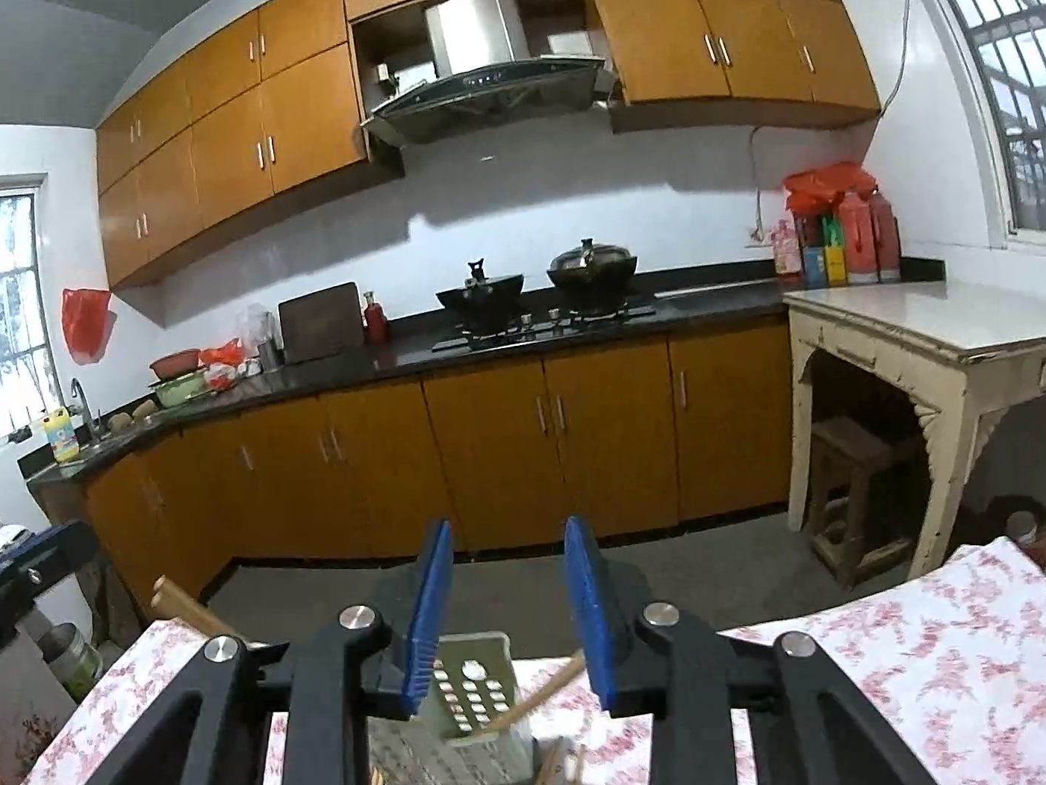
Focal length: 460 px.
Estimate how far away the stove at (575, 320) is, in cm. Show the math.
Physical size: about 76.0 cm
Edges: (433, 346), (654, 307)
Size in pixels = sqrt((654 - 433)^2 + (346 - 307)^2) = 224 px
Depth = focal length * physical size / size in pixels = 460 * 76.0 / 224 = 156.1 cm
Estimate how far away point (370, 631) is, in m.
0.078
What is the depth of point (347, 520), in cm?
161.2
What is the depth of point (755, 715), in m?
0.064
